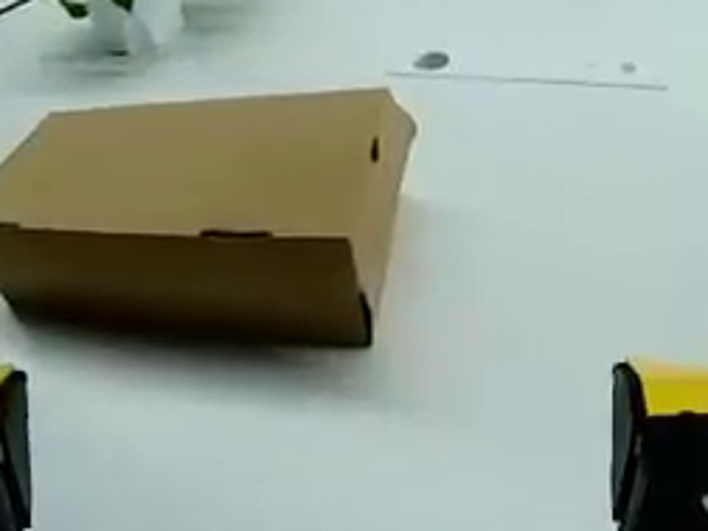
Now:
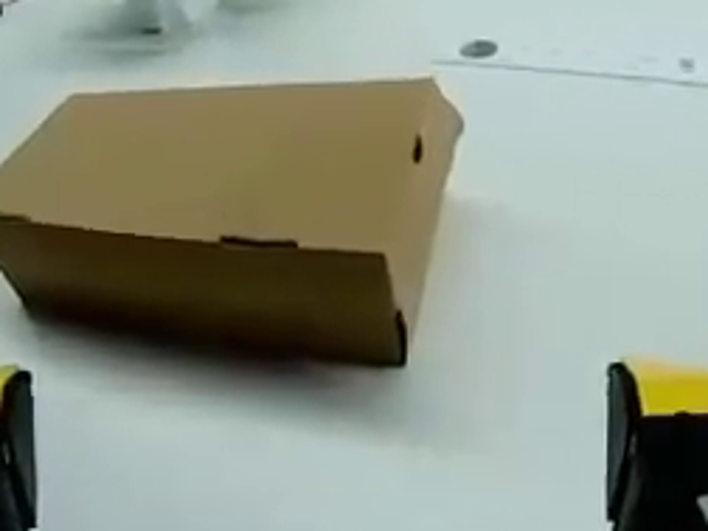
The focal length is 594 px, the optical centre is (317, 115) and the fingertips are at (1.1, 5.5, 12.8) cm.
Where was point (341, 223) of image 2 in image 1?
[308, 218]
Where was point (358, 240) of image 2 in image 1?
[325, 230]
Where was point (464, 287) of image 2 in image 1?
[425, 278]
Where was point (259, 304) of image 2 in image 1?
[238, 294]
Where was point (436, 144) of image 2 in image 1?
[392, 147]
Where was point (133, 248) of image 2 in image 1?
[119, 247]
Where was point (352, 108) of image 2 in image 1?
[314, 116]
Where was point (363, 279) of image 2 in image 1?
[331, 264]
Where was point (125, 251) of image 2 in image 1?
[110, 250]
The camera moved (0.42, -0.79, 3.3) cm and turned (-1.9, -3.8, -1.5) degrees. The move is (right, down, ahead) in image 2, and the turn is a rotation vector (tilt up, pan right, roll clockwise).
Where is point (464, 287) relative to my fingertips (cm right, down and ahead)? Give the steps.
Same point in image 1: (425, 278)
Lens distortion: too large to triangulate
Estimated depth: about 33.1 cm
Right of the camera: about 8.7 cm
Down from the camera: about 10.1 cm
Offset = (right, down, depth) - fingertips = (8.7, 10.1, 33.1) - (1.1, 5.5, 12.8) = (7.6, 4.6, 20.3) cm
Between the fingers? no
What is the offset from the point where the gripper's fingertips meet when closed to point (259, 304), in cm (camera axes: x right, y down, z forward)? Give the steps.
Same point in image 1: (238, 294)
Lens distortion: small
Without the rotation = (238, 294) rotated by (1.9, 3.8, 1.5) degrees = (274, 270)
Disparity in y = 270 - 304 = -34 px
Pixels from centre = 270 - 115 = 155 px
Depth = (focal length * move down - pixels from centre * move ahead) / disparity = (594 * (-0.79) - 155 * 3.3) / (-34) = (-469.26 - 511.5) / (-34) = -980.76 / (-34) = 28.8 cm
Right of the camera: about -2.9 cm
Down from the camera: about 9.6 cm
Offset = (right, down, depth) - fingertips = (-2.9, 9.6, 28.8) - (1.1, 5.5, 12.8) = (-4.0, 4.1, 16.0) cm
Between the fingers? no
